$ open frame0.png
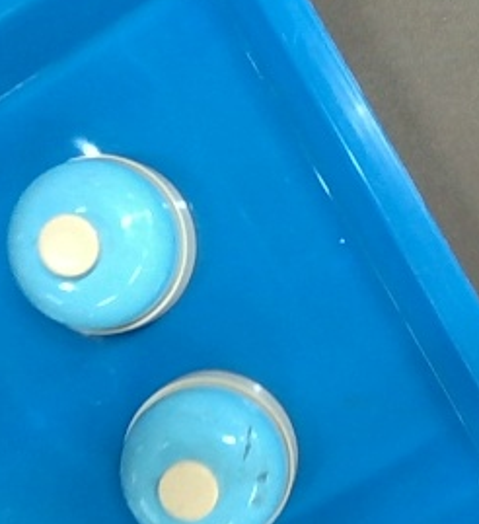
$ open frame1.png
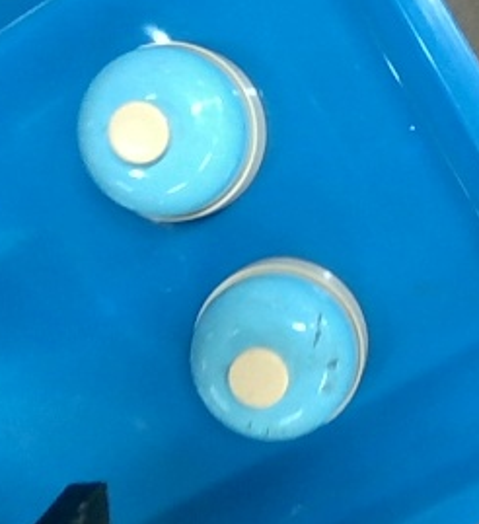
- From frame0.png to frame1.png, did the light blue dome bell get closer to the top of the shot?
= yes
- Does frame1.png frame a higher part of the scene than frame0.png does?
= no
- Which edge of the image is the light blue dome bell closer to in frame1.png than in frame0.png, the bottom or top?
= top
